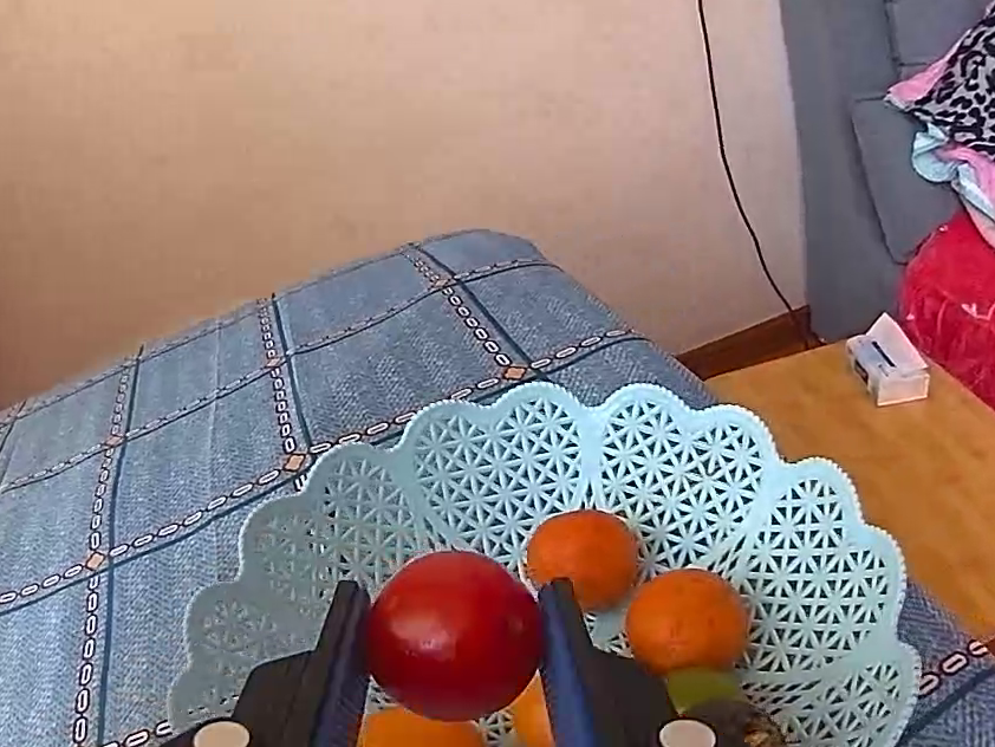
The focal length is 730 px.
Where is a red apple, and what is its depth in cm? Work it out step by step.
Pixel: (450, 630)
Edges: (368, 635), (540, 635)
Size in pixels = 540 - 368 = 172 px
Actual size ≈ 2.7 cm
Depth = focal length × actual size / size in pixels = 730 × 2.7 / 172 = 11.5 cm
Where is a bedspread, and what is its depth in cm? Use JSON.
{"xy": [70, 524], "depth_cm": 38.8}
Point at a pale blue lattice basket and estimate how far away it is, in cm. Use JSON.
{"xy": [707, 492], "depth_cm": 25.4}
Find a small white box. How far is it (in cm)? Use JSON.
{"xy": [884, 358], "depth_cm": 94.5}
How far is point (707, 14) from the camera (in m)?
1.173
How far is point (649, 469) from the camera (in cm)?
27.0
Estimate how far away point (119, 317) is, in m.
1.181
